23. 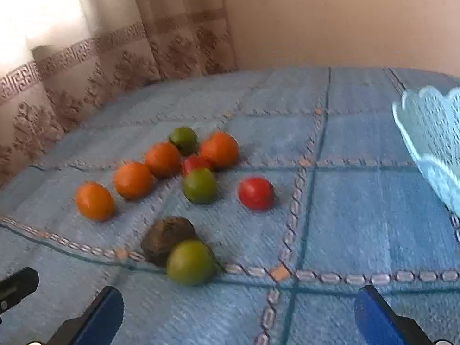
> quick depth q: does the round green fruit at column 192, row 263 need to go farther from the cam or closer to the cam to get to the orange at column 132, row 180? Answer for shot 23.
farther
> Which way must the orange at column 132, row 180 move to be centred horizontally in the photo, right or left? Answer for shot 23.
right
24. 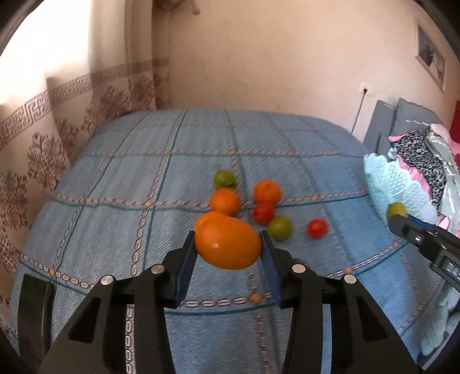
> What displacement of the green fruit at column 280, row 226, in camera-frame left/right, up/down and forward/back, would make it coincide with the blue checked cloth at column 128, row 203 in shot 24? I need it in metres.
left by 0.203 metres / up by 0.024 metres / forward by 0.028 metres
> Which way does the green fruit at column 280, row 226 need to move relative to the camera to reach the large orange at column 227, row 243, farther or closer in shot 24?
closer
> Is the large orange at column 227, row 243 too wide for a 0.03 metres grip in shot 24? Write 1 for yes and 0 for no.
1
